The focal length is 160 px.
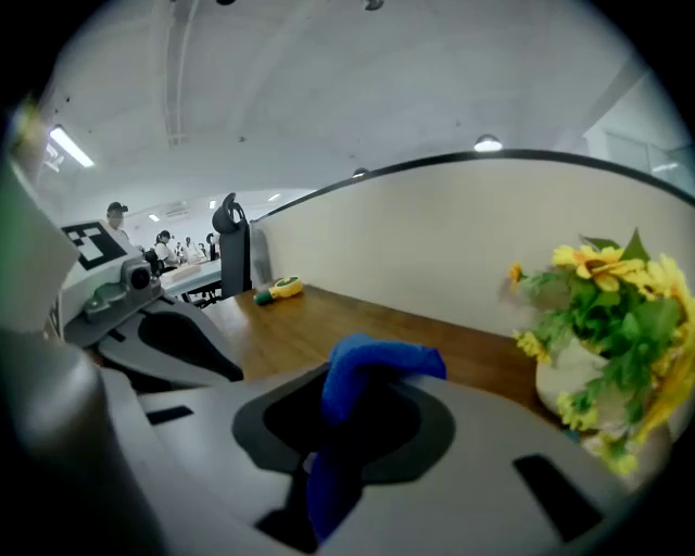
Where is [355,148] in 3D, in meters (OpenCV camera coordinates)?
(0.187, -3.539, 3.696)

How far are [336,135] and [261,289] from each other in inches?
171.19

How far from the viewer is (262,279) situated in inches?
34.80

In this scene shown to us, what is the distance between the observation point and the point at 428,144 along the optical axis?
3.355 meters

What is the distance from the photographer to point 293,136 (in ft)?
9.975

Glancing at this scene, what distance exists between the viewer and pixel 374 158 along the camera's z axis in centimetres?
416.1

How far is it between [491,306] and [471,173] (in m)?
0.195

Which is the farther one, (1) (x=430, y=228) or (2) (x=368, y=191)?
(2) (x=368, y=191)

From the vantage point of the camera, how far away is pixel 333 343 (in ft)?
0.836

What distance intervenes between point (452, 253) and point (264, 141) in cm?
446.5

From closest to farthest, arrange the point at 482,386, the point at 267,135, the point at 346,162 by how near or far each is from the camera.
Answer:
the point at 482,386 < the point at 267,135 < the point at 346,162

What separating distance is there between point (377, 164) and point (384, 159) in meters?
0.370

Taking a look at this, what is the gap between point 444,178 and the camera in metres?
0.198

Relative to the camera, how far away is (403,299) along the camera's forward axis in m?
0.307

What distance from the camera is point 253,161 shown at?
2.940 meters

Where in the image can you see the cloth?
(339,466)

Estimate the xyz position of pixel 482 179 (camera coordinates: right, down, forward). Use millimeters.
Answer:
(181, -136, 164)
